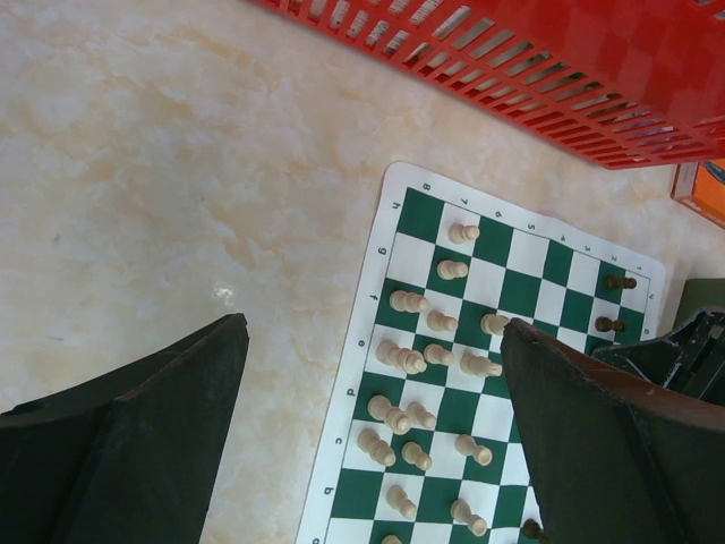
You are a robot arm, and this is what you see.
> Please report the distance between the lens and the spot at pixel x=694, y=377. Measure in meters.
0.323 m
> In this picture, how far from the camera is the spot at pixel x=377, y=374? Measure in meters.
0.344 m
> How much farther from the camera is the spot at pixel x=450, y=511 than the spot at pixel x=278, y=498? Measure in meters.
0.051 m
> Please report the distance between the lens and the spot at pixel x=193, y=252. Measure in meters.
0.296 m
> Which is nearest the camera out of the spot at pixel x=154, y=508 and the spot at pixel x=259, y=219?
the spot at pixel x=154, y=508
